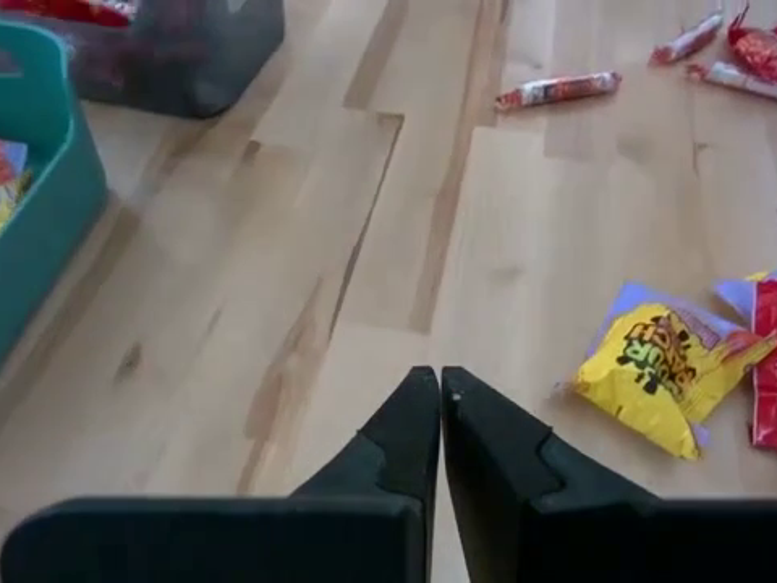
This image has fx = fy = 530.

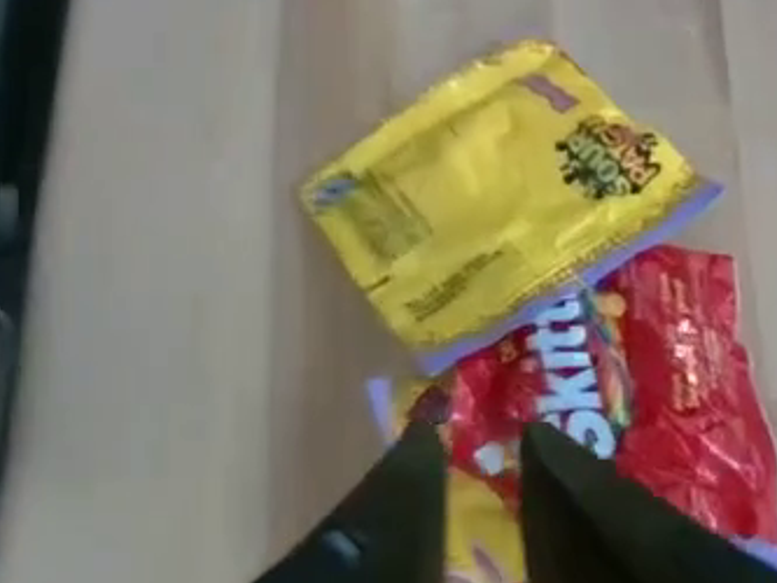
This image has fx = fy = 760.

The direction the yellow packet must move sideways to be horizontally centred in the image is left.
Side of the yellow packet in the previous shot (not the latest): right.
